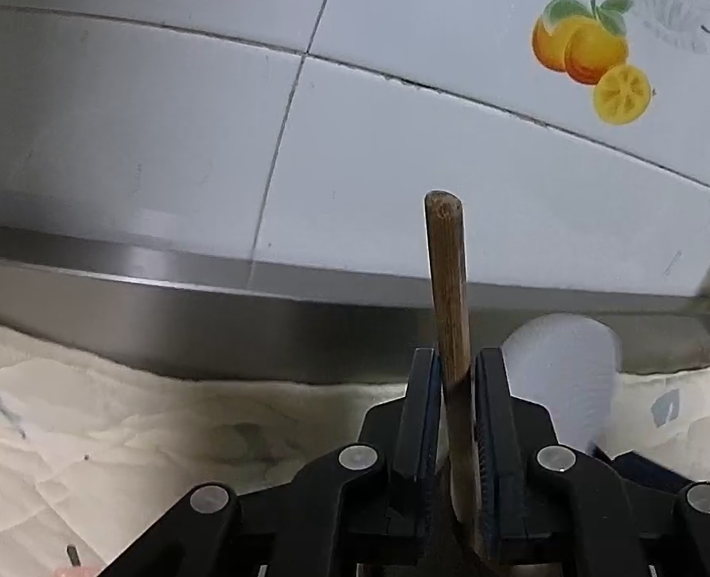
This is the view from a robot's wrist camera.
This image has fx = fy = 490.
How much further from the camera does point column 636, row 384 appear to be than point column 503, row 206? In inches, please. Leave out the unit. 4.3
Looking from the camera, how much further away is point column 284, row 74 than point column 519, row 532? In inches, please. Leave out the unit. 5.1
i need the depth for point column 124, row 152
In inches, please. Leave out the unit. 8.0
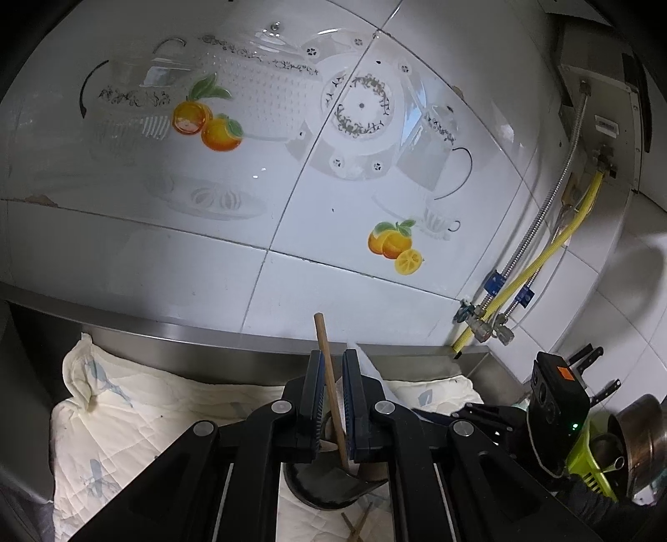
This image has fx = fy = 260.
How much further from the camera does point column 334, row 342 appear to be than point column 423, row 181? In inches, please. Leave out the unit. 3.8
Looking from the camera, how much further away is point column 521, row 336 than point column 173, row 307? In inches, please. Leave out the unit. 12.4
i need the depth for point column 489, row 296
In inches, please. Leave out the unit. 16.1
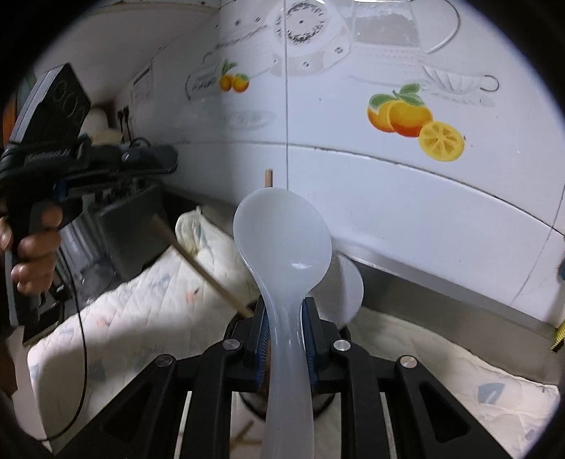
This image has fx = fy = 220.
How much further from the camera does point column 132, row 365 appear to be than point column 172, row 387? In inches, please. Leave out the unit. 6.2
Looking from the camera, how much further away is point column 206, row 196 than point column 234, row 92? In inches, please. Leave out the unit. 5.9
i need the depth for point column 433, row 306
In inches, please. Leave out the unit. 7.6
